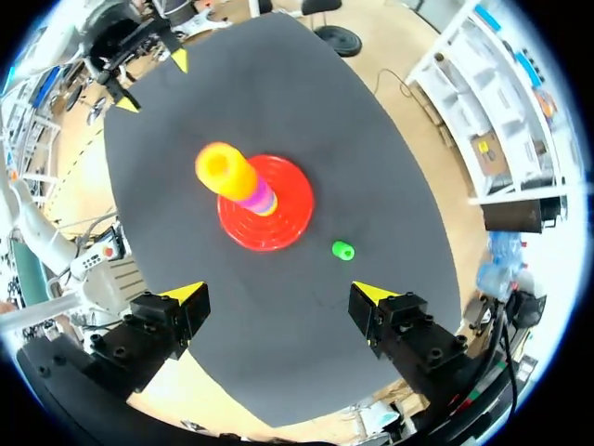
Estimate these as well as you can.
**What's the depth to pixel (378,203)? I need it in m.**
0.353 metres.

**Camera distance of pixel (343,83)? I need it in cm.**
35.8 centimetres.

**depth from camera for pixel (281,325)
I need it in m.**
0.349 metres.

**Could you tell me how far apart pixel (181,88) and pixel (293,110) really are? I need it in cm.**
29.9 centimetres.

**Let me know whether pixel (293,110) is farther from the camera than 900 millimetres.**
No.

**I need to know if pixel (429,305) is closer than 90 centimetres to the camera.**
Yes.

